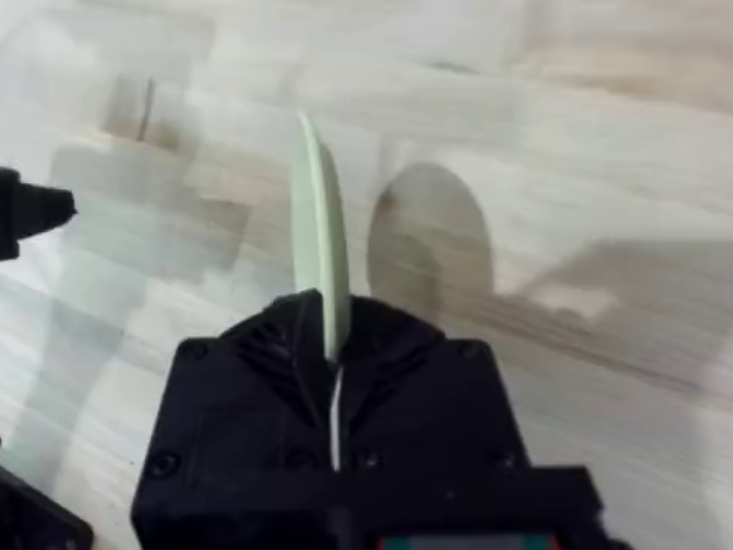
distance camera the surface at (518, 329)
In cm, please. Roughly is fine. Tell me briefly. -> Roughly 32 cm.
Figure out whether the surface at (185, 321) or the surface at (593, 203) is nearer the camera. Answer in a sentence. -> It looks like the surface at (593, 203) is nearer.
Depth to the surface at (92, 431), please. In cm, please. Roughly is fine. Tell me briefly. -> About 42 cm from the camera.
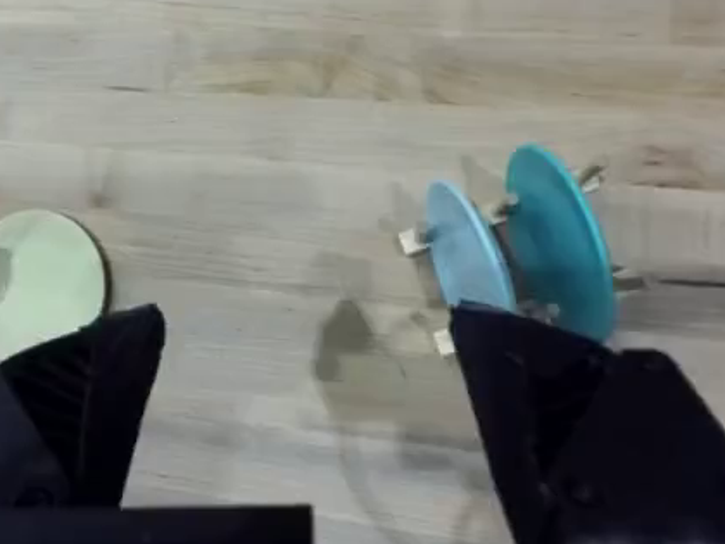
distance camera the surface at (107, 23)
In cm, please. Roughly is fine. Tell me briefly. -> Roughly 46 cm.
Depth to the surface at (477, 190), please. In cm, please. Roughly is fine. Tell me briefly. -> About 42 cm from the camera.
